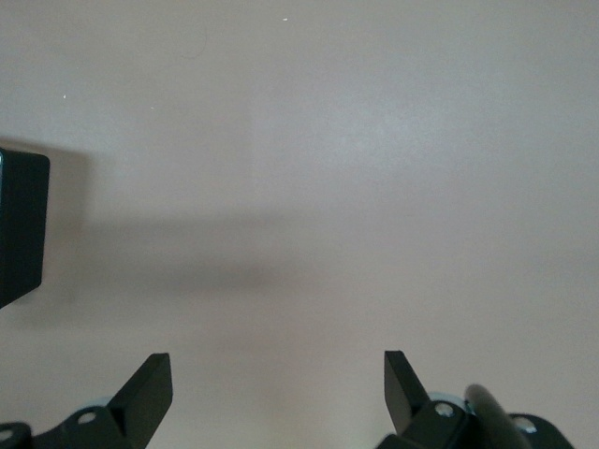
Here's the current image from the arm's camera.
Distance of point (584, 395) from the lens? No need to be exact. roughly 610 mm
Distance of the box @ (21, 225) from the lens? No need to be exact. roughly 521 mm
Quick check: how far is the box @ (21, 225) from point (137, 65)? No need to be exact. roughly 290 mm
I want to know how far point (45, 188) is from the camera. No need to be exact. roughly 565 mm
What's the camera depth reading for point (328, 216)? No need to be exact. roughly 573 mm
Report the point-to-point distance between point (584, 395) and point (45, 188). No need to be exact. roughly 950 mm
